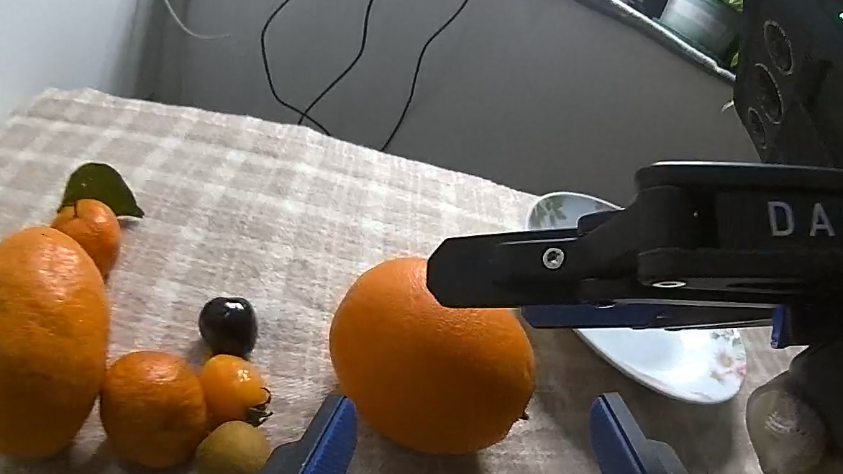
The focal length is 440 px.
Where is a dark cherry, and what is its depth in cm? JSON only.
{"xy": [227, 324], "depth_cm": 14.9}
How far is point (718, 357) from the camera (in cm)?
26.0
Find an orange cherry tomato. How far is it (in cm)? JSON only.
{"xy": [234, 388], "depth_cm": 13.2}
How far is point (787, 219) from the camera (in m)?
0.060
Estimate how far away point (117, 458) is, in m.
0.105
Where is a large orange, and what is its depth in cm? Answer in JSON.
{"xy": [431, 357], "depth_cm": 12.9}
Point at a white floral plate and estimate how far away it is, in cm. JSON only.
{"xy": [672, 366], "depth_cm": 25.7}
